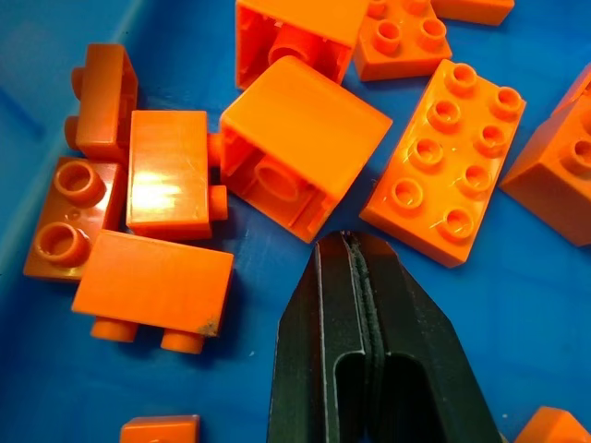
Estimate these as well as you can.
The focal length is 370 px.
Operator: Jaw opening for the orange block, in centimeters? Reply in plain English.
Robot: Measured across, the orange block comes to 3 cm.
